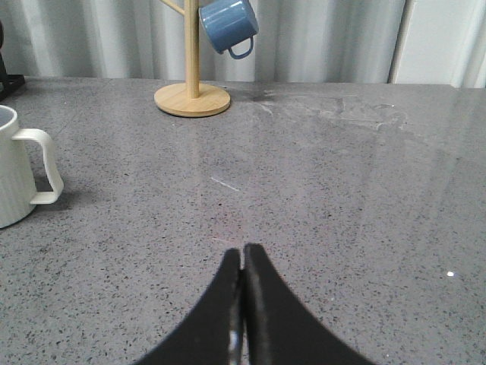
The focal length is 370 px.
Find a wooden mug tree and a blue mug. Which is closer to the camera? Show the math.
Wooden mug tree: pixel (191, 98), depth ≈ 61.7 cm
Blue mug: pixel (228, 20), depth ≈ 52.5 cm
Comparison: 52.5 < 61.7
Closer: blue mug
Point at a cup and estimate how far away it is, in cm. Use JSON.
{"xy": [20, 197], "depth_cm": 35.1}
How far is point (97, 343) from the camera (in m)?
0.255
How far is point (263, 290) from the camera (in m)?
0.085
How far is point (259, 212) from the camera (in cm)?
38.3
